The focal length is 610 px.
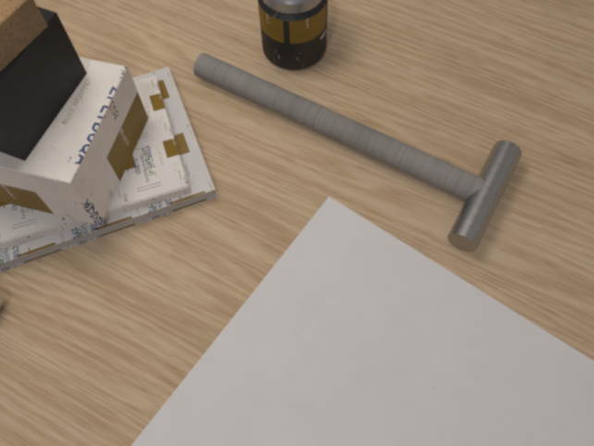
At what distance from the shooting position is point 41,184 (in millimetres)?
481

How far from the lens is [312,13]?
56.7cm

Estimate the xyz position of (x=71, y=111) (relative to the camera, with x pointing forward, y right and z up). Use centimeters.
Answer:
(49.3, -18.2, 9.0)

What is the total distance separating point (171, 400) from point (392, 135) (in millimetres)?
319

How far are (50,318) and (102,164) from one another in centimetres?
13.9

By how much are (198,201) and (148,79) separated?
137 millimetres

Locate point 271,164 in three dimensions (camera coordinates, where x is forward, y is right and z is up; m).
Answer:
(0.584, -0.025, 0.056)

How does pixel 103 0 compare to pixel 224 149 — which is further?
pixel 103 0

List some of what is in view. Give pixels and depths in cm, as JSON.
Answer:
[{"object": "hammer", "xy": [382, 148], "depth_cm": 56.2}]

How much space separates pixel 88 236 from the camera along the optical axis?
1.798ft

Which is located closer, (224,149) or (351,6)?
(224,149)

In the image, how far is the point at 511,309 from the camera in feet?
1.693

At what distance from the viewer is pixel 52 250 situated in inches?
21.47

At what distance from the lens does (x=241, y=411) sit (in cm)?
48.4

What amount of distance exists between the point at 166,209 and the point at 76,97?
12.4 centimetres

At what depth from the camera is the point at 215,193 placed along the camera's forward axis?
0.570 m

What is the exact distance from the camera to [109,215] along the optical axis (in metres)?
0.544
